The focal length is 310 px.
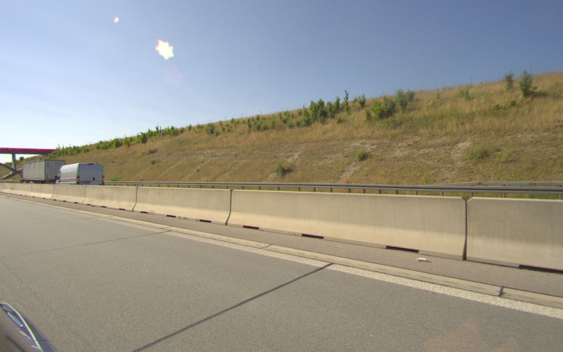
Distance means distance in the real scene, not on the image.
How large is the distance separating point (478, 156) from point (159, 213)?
72.3 feet

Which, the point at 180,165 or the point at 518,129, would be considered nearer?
the point at 518,129

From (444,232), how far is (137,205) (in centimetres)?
1141

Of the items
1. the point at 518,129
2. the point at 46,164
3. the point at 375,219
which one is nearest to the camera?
the point at 375,219

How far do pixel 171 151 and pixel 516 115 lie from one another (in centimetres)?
5467

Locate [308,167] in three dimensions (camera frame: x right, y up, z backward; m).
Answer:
(2.79, 0.89, -32.29)

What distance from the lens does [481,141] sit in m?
24.9

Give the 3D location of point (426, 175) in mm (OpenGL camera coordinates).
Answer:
(10797, 20, -23369)

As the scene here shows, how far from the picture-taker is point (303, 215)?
24.4ft

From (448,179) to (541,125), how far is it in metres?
8.49

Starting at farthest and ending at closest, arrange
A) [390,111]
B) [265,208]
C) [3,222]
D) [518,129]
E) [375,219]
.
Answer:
1. [390,111]
2. [518,129]
3. [3,222]
4. [265,208]
5. [375,219]

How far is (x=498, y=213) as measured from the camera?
5049mm

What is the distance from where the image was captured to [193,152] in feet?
180

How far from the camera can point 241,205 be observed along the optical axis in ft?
28.8

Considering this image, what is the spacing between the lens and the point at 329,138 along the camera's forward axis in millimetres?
36526

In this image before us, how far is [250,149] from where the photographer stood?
146 ft

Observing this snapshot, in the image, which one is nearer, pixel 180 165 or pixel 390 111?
pixel 390 111

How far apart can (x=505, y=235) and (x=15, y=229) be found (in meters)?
12.1

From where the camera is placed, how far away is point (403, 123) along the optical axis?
108 feet

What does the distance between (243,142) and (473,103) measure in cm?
3065

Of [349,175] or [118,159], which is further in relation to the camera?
[118,159]

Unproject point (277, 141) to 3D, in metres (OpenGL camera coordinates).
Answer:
(-0.58, 4.71, -43.05)

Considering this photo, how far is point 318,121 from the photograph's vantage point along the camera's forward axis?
1680 inches
